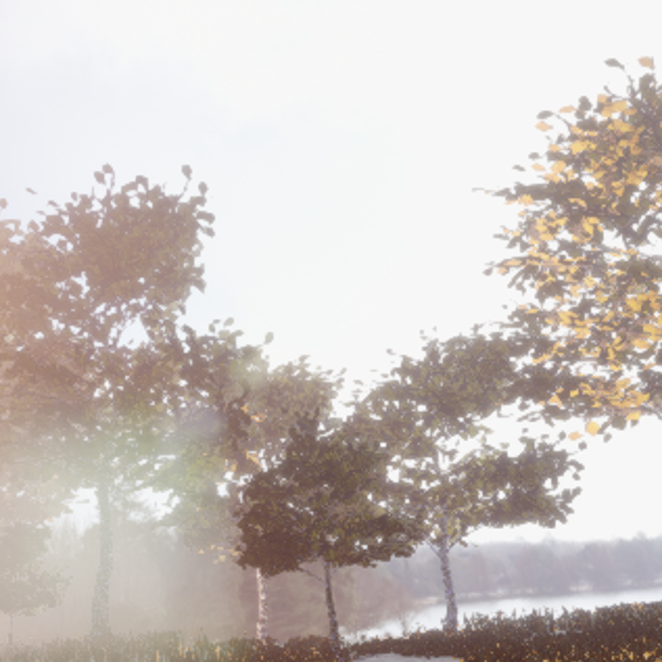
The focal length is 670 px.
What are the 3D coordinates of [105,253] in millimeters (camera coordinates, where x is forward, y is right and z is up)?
(36946, -12969, 4270)

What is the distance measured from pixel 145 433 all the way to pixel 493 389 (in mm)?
23082

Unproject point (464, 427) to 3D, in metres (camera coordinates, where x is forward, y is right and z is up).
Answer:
(44.85, 8.28, -6.50)

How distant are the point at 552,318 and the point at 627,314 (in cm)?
382

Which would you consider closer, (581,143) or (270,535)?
(270,535)

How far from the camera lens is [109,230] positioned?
3540 cm

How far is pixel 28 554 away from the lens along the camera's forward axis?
36.8m

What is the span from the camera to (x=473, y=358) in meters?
44.4

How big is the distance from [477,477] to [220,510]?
58.1ft

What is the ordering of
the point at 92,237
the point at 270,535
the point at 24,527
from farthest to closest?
1. the point at 24,527
2. the point at 92,237
3. the point at 270,535

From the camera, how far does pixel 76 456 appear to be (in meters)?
33.7

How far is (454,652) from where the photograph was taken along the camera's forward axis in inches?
924

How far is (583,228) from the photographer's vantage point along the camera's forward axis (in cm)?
4845

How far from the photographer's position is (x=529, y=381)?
42.0m

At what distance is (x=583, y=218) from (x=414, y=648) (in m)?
30.2

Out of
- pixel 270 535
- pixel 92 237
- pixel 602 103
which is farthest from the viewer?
pixel 602 103

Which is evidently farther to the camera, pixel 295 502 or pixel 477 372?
pixel 477 372

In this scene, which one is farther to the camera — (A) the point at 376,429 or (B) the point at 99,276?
(A) the point at 376,429

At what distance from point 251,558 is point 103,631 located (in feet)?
51.7

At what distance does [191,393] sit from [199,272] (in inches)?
348

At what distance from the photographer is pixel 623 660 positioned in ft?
58.2

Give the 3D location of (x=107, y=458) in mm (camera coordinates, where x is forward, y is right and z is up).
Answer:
(33515, -11940, -6824)

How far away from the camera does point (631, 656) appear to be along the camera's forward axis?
1791 cm
